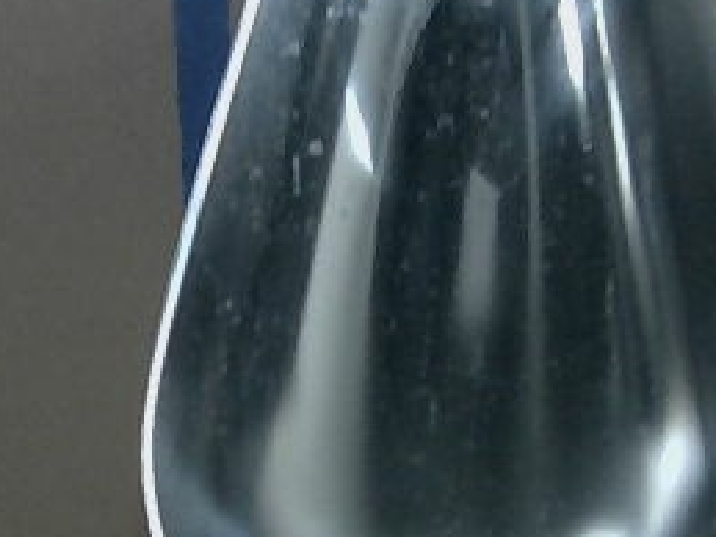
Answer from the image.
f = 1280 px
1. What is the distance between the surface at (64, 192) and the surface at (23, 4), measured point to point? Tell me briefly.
Looks like 1.4 inches.
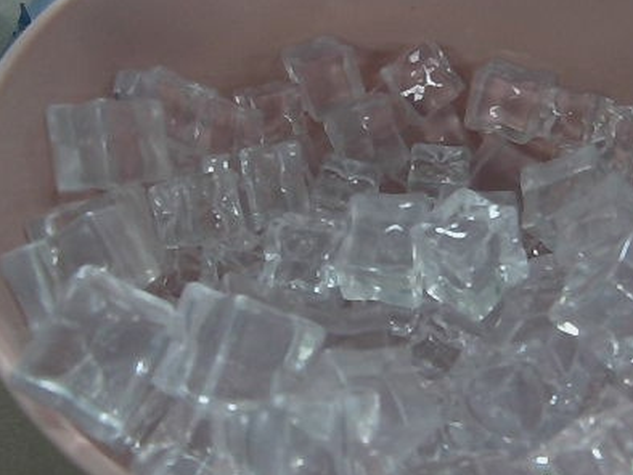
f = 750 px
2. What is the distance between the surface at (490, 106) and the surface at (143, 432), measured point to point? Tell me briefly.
Looks like 6.2 inches.
